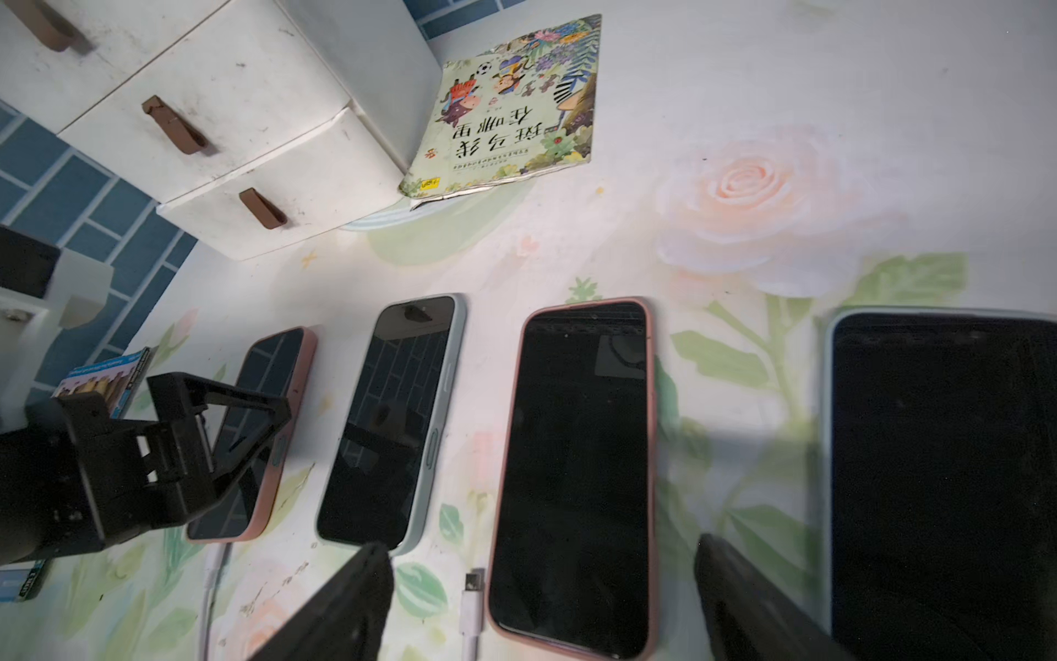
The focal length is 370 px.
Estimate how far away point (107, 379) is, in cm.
43.4
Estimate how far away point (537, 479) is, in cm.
18.0
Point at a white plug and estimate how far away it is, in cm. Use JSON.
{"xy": [474, 584], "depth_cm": 17.8}
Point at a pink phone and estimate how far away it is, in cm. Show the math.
Pixel: (571, 474)
Opposite edges: (502, 478), (654, 478)
Span in the image = 654 - 502 = 152 px
Physical span ~ 7.3 cm
Distance from the camera = focal length * physical span / span in the image = 370 * 7.3 / 152 = 17.8 cm
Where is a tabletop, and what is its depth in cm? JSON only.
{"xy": [800, 85], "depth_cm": 22.7}
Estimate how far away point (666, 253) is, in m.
0.21
